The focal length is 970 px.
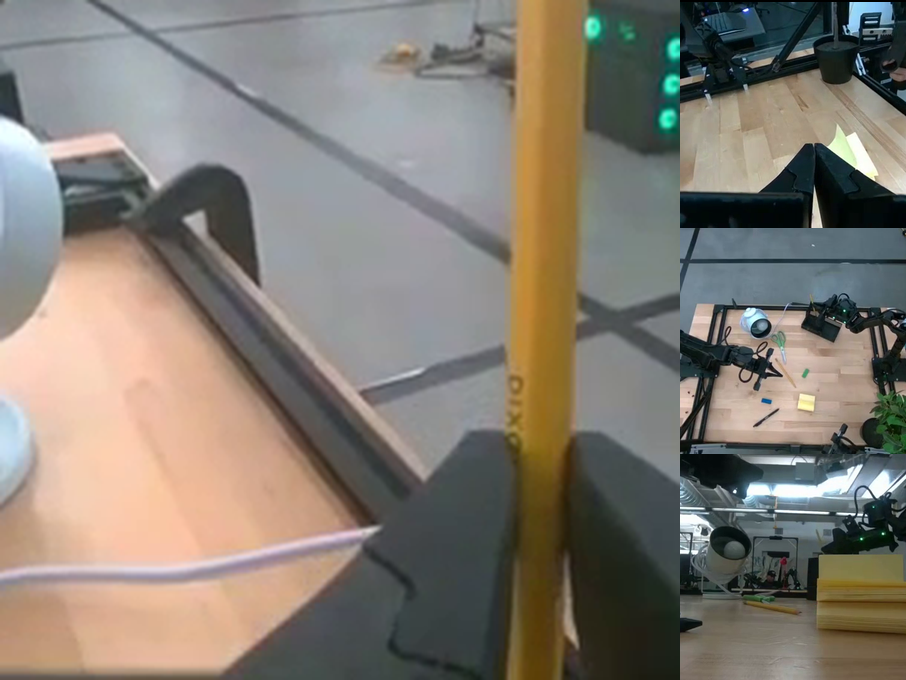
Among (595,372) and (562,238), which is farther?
(595,372)

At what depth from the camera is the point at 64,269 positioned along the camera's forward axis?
54.7 centimetres

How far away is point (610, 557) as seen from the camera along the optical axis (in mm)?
83

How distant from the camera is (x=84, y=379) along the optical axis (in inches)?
17.45

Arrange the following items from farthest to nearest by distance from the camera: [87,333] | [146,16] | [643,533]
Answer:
1. [146,16]
2. [87,333]
3. [643,533]

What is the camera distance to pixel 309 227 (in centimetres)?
263.3

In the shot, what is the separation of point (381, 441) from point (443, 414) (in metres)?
1.481

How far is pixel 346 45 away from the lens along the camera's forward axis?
4354mm

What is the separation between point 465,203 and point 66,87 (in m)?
1.997

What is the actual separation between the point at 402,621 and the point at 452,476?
2.6 cm

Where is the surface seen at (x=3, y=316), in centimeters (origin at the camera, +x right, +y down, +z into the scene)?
(-11.3, -0.8, 34.5)

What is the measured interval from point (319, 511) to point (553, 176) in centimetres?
26.3

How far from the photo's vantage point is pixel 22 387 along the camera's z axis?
0.438 metres

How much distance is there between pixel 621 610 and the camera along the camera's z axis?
8.2 centimetres

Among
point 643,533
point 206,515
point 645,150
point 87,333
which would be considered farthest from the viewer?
point 645,150

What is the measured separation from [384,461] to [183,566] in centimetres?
7.9

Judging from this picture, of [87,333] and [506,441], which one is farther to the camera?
[87,333]

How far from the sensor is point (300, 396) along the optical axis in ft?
1.302

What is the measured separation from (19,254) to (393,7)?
15.717 ft

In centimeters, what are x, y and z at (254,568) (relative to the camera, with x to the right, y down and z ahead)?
(-2.7, 7.6, 32.6)

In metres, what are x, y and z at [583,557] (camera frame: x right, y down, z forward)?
(0.024, 0.022, 0.094)

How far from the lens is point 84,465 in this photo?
38.6cm

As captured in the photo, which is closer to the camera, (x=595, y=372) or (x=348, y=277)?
(x=595, y=372)
